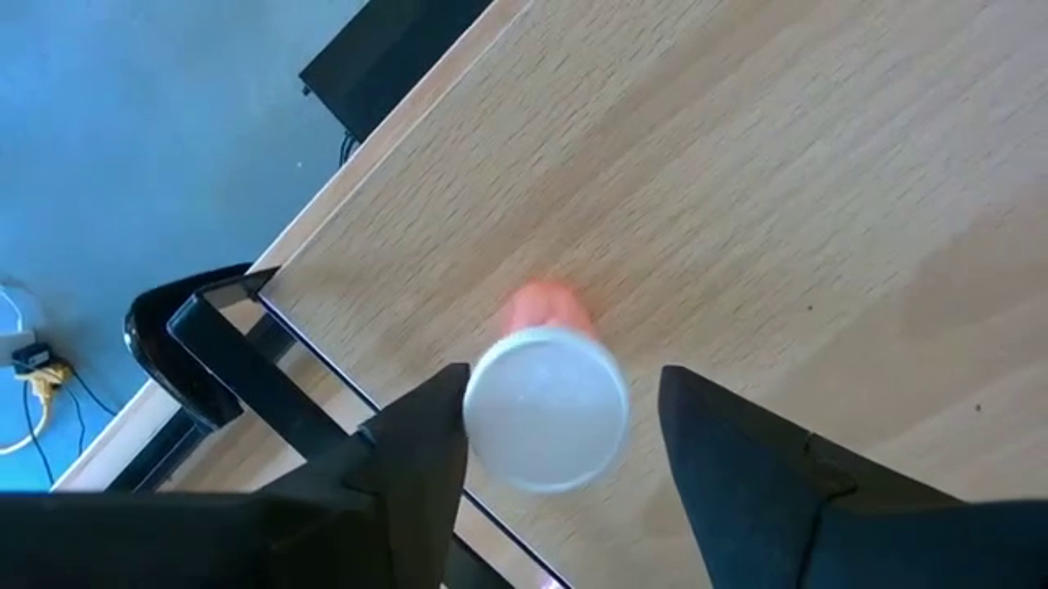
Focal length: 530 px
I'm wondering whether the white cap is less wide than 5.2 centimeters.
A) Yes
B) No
A) Yes
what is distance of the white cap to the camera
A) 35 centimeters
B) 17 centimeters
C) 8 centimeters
C) 8 centimeters
